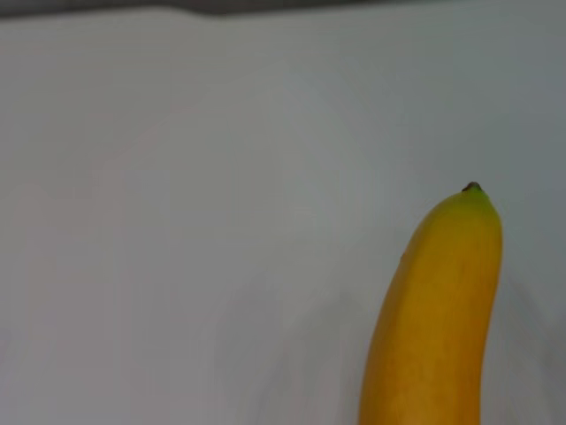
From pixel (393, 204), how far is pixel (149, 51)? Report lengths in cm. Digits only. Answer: 21.8
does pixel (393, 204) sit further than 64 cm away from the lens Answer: nope
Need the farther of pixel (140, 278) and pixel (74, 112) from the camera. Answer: pixel (74, 112)
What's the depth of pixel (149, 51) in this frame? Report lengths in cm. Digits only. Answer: 41.2
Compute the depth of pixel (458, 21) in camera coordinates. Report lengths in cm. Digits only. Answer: 44.7
